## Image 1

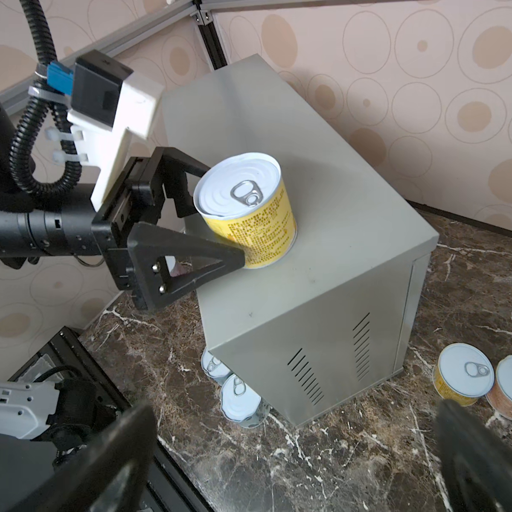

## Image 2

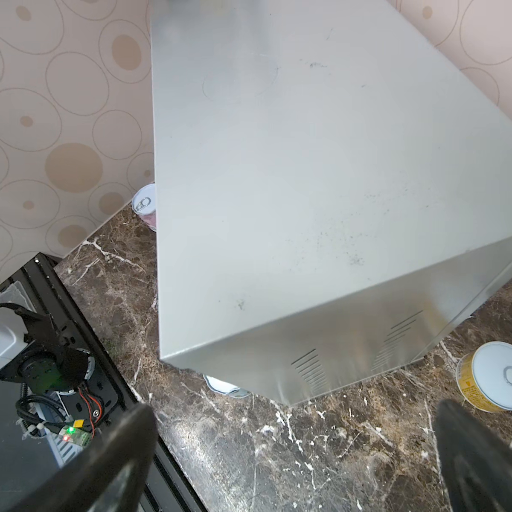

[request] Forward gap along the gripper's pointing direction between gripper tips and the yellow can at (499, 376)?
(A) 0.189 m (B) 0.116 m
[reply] A
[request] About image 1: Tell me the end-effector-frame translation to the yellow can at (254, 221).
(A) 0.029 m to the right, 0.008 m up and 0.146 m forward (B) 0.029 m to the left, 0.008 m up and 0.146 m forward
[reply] B
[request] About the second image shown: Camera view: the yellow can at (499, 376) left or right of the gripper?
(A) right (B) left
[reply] A
